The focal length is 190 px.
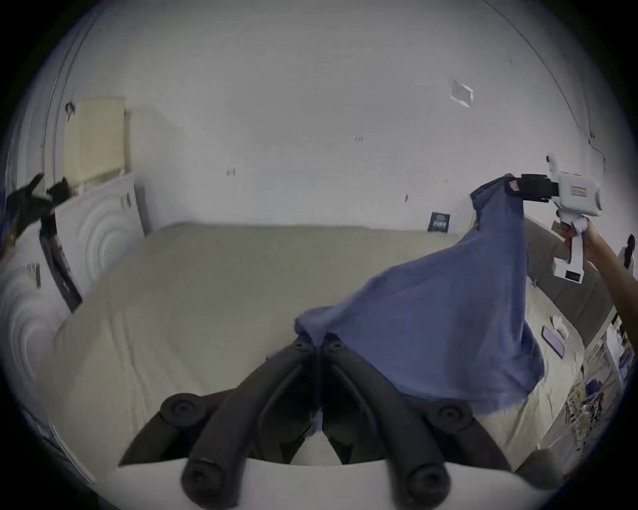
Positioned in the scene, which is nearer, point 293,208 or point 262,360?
point 262,360

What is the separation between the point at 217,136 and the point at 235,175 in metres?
0.238

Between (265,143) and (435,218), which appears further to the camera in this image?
(435,218)

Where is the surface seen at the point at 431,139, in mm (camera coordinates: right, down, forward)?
(643, -668, 818)

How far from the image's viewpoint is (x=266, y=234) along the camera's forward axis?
2.733 ft

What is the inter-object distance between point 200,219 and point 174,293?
2.174 feet

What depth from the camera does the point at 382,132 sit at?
2.641ft

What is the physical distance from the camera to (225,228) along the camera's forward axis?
2.819ft

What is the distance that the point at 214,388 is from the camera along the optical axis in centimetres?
24.8

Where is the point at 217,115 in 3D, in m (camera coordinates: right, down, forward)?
(-0.510, -0.705, 0.683)

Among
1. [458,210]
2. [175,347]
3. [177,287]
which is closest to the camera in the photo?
[175,347]

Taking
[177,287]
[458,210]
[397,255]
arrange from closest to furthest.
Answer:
[177,287] < [397,255] < [458,210]

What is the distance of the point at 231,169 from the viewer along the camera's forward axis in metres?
0.836

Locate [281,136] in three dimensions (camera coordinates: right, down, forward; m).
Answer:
(-0.183, -0.579, 0.786)

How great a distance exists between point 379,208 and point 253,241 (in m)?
0.699

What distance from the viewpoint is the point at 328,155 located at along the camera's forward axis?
851 millimetres

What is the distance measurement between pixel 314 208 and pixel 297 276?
52.0 cm

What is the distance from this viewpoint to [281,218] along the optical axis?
990 mm

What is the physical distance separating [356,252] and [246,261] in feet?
1.369

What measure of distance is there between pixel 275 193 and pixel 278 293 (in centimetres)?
61.4

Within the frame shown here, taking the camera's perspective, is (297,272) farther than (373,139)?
No

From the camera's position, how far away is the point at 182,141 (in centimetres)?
71.2

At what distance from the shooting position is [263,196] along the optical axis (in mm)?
922
